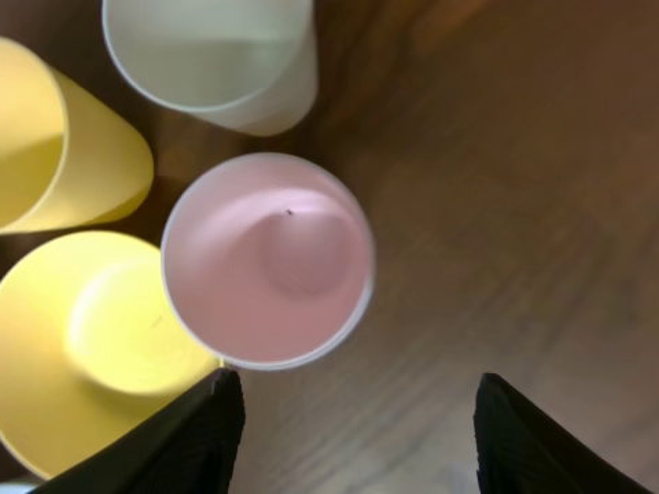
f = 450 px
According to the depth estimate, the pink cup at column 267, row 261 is 23.7 cm from the camera.
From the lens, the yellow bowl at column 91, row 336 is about 24.8 cm away.
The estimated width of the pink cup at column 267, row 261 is 7.6 cm.
